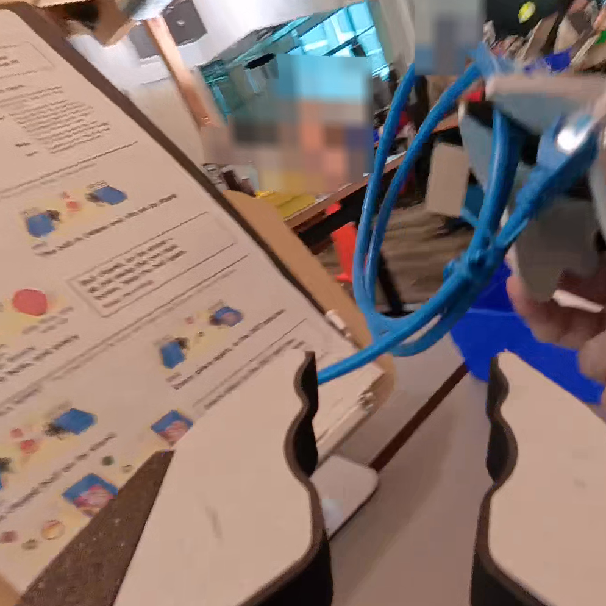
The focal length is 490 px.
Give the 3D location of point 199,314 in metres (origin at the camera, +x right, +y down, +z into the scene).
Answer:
(-0.074, 0.016, 0.411)

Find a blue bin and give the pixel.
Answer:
[517, 337]

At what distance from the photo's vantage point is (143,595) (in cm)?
6.6

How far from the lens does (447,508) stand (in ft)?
1.25

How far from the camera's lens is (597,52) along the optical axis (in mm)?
3639

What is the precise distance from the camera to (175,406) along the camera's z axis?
36.7cm

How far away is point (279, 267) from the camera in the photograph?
1.505 ft

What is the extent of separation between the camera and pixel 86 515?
0.32 meters

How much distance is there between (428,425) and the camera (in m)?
0.50

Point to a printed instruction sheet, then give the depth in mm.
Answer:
(10, 286), 381 mm

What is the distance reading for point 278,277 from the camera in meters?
0.45
